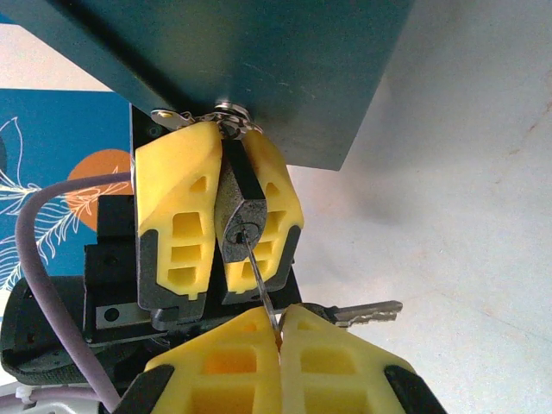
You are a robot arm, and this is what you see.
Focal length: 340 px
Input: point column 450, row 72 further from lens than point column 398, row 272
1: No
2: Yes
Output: 1
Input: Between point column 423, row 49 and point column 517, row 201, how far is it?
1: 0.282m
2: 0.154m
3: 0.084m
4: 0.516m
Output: 3
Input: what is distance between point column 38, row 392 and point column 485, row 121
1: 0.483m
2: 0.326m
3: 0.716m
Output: 2
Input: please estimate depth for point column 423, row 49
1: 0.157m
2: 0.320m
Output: 1
